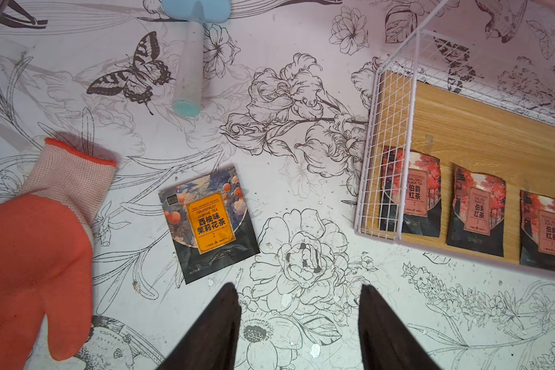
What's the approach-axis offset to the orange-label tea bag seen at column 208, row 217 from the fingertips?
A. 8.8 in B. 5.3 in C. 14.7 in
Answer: B. 5.3 in
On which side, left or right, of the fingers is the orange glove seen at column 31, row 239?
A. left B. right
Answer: A. left
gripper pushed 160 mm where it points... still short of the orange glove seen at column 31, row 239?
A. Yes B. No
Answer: B. No
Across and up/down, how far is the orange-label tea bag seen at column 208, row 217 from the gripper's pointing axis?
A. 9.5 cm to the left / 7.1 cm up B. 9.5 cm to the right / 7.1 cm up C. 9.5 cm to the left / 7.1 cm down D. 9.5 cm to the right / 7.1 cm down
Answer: C. 9.5 cm to the left / 7.1 cm down
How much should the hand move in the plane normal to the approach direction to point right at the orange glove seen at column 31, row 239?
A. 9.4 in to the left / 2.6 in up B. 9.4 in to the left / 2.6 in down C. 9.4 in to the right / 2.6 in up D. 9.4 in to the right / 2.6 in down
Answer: B. 9.4 in to the left / 2.6 in down
